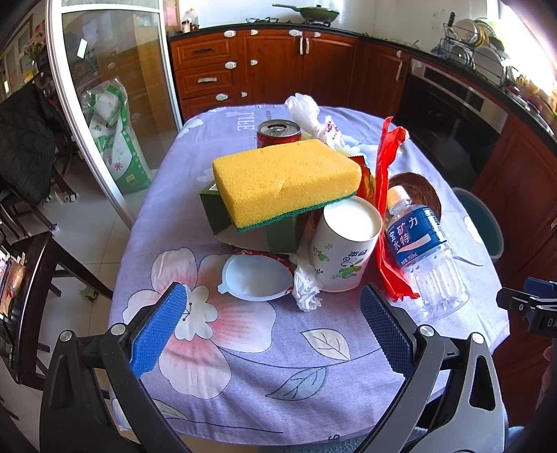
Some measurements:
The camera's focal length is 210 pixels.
quick q: the white plastic bag at x=306, y=112 under 6 in from the cam?
=> No
Which object, the red can at x=279, y=132 or the surface at x=240, y=286, has more distance to the camera?
=> The red can at x=279, y=132
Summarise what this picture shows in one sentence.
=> Two dark gripper fingers with blue tips reach towards a pile of household items and litter on a cloth-covered table in a kitchen with reddish-brown wooden cabinets.
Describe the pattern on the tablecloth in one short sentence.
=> It has large pink and white flowers with leaves on a lavender background.
Is the upturned paper cup at x=345, y=249 nearer to the camera than the shallow white lid at x=256, y=277, or the other way round?
=> The upturned paper cup
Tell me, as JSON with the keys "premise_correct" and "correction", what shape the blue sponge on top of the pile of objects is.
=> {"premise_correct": false, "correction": "The sponge on top of the pile is yellow, not blue, and it has a roughly rectangular shape with curved-in sides."}
